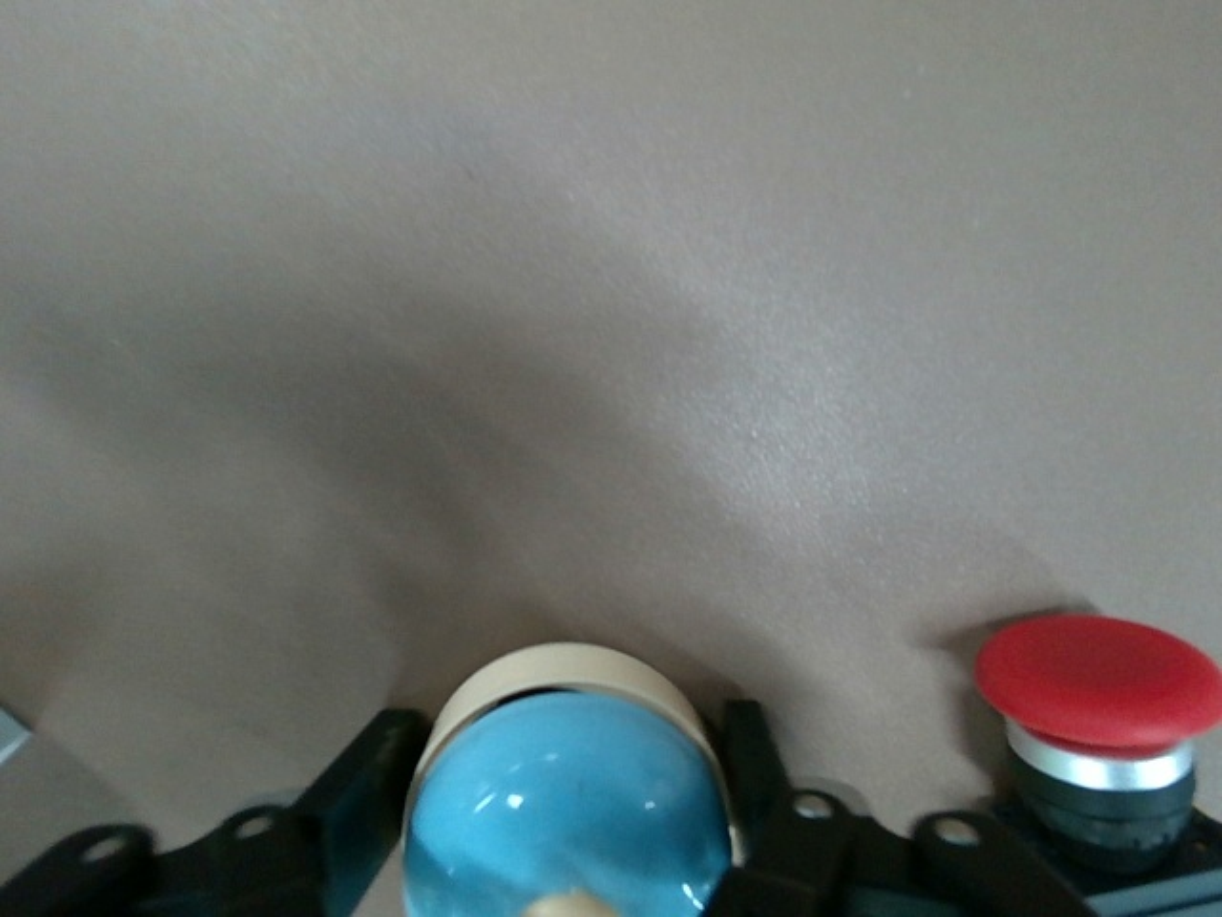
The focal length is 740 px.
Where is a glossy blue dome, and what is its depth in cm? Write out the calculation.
Position in the image: (562, 793)
Edge pixels: (417, 804), (720, 804)
Span in pixels = 720 - 417 = 303 px
Physical span ≈ 5.1 cm
Distance from the camera = focal length * physical span / span in pixels = 740 * 5.1 / 303 = 12.5 cm
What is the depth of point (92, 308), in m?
0.133
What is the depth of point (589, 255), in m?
0.136
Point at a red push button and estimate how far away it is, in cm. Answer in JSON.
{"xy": [1110, 686], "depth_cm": 12.3}
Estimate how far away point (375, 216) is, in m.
0.133
